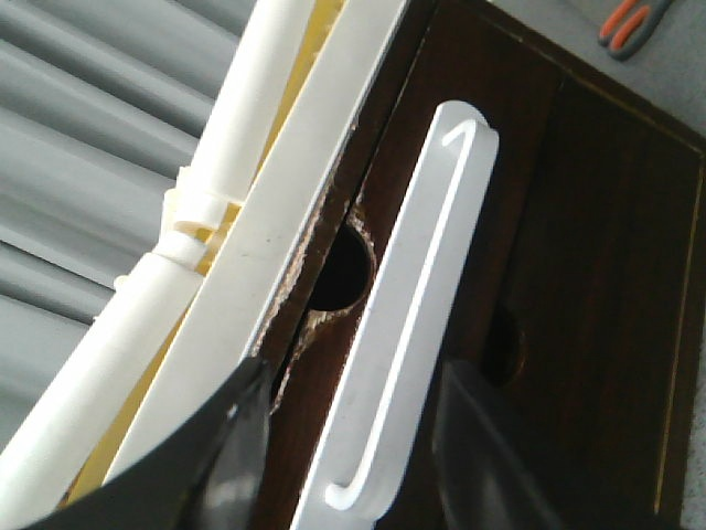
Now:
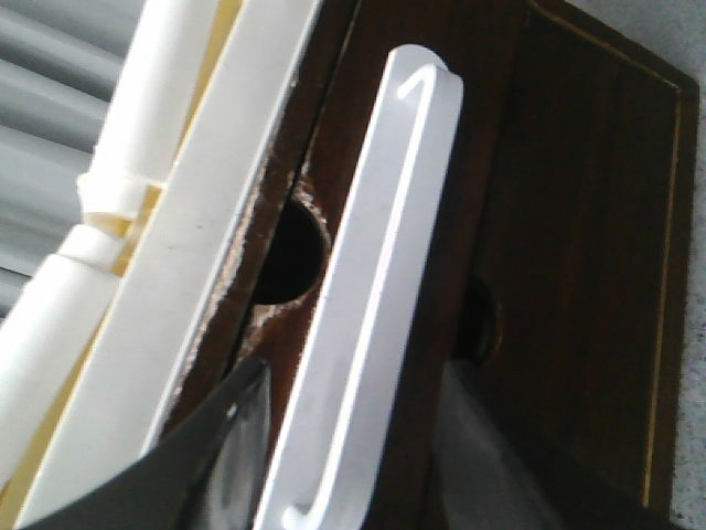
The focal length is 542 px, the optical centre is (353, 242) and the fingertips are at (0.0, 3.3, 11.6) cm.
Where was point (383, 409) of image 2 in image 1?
[416, 406]
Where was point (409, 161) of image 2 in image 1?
[448, 200]
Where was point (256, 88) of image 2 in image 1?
[322, 129]
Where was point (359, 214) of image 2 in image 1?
[402, 241]
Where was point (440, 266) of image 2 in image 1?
[471, 291]
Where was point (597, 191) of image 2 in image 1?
[619, 238]
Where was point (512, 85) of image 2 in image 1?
[545, 141]
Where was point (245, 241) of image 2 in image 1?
[305, 255]
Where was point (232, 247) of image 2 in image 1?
[294, 260]
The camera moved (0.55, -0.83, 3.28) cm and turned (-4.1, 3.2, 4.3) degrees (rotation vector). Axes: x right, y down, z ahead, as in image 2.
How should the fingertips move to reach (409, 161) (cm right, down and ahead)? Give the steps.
In image 1: (448, 200)
Lens distortion: small
Without the rotation = (448, 200) rotated by (4.1, -3.2, -4.3) degrees = (413, 155)
Disparity in y = 155 - 161 = -6 px, too small to triangulate
Depth by eye: about 16.0 cm
Right of the camera = (x - centre x) * depth / focal length = (409 - 353) * 16.0 / 542 = 1.7 cm
Down from the camera = (y - centre y) * depth / focal length = (161 - 242) * 16.0 / 542 = -2.4 cm
Offset = (right, down, depth) - fingertips = (1.7, -2.4, 16.0) - (0.0, 3.3, 11.6) = (1.7, -5.7, 4.4) cm
Between the fingers? no
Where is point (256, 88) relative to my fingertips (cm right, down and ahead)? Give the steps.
In image 1: (322, 129)
Lens distortion: small
Without the rotation = (322, 129) rotated by (4.1, -3.2, -4.3) degrees = (281, 91)
Disparity in x = 281 - 256 = 25 px
Pixels from centre = 281 - 353 = -72 px
Depth = (focal length * move right - pixels from centre * move ahead) / disparity = (542 * 0.55 - (-72) * 3.28) / 25 = (298.1 - (-236.16)) / 25 = 534.26 / 25 = 21.4 cm
Right of the camera = (x - centre x) * depth / focal length = (256 - 353) * 21.4 / 542 = -3.8 cm
Down from the camera = (y - centre y) * depth / focal length = (88 - 242) * 21.4 / 542 = -6.1 cm
Offset = (right, down, depth) - fingertips = (-3.8, -6.1, 21.4) - (0.0, 3.3, 11.6) = (-3.8, -9.4, 9.8) cm
Between the fingers? no
